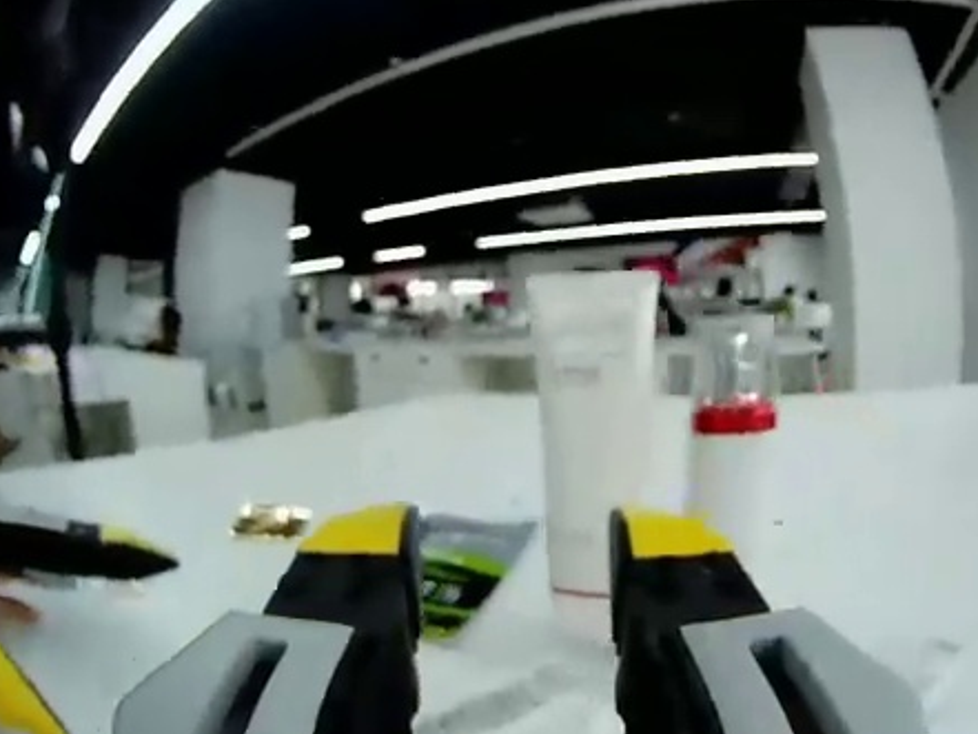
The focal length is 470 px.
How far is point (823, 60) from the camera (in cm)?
195.9
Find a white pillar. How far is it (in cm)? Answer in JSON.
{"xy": [883, 178], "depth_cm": 180.1}
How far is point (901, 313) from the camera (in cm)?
172.2
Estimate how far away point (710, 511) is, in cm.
16.9
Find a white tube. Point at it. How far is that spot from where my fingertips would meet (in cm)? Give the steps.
Where the fingertips would meet: at (558, 496), depth ≈ 12.8 cm
White tube: at (593, 318), depth ≈ 20.8 cm
Forward = object depth - fingertip depth = 20.8 - 12.8 = 8.0 cm
Right of the fingertips ≈ 2.1 cm
Down from the fingertips ≈ -4.9 cm
Total distance = √(forward² + right² + down²) = √(8.0² + 2.1² + (-4.9)²) = 9.6 cm
